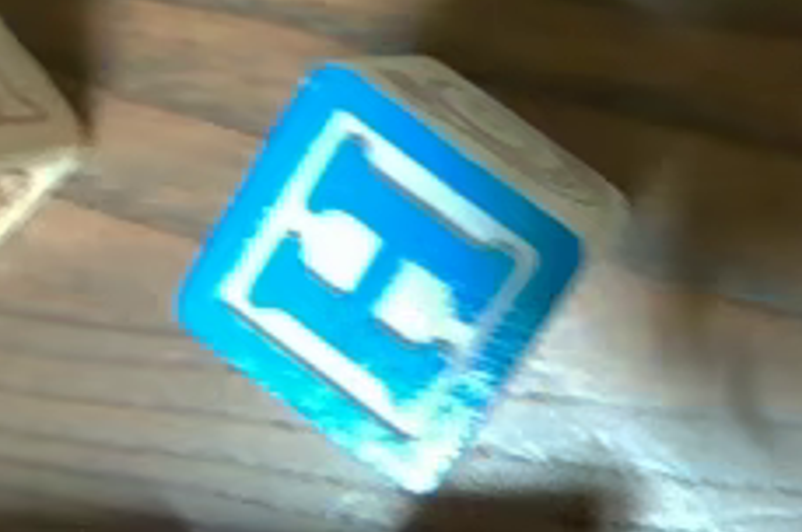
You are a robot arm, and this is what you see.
I need the width of the blue-framed block. In millimeters, please.
=> 30
How far is the blue-framed block from where the picture was taken? In millimeters, please.
=> 103
